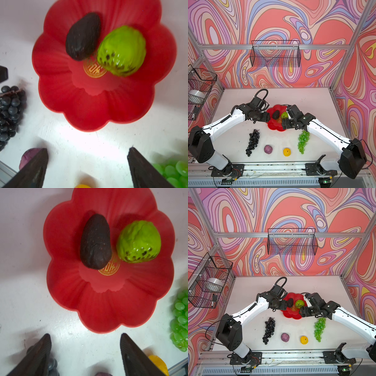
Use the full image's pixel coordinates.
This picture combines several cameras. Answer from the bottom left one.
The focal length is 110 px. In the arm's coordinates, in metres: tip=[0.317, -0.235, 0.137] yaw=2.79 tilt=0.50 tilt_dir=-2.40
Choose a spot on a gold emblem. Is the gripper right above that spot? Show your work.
Gold emblem: pixel (110, 269)
Going straight down, the gripper lands at: (72, 313)
Gap right in the picture ≈ 0.090 m
Gap up in the picture ≈ 0.069 m
Picture right, in the arm's axes = (cos(yaw), sin(yaw)) = (cos(2.79), sin(2.79)) = (-0.939, 0.344)
Picture up, in the arm's axes = (-sin(yaw), cos(yaw)) = (-0.344, -0.939)
Move = gap right × picture right + gap up × picture up = 0.090 × (-0.939, 0.344) + 0.069 × (-0.344, -0.939) = (-0.108, -0.034) m
New position = tip + move = (0.317, -0.235) + (-0.108, -0.034) = (0.209, -0.269) m
Length of the move = √((-0.108)² + (-0.034)²) = 0.113 m
Lined up (within 0.02 m)? 0.113 ≥ 0.02, so no
